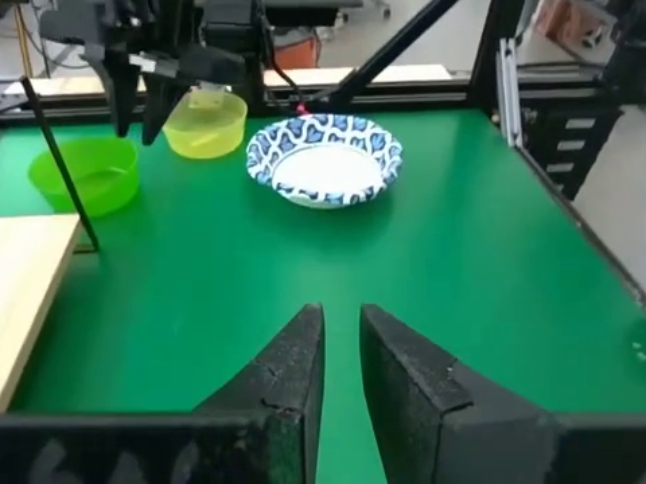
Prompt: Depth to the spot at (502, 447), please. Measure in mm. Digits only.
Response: 45

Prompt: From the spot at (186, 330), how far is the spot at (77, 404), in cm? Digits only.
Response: 9.8

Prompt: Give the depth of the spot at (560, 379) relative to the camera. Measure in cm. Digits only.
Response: 35.5

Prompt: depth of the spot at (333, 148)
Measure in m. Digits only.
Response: 0.575

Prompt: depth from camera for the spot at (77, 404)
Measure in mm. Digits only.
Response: 320

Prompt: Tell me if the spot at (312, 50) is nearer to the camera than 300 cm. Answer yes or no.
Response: Yes.

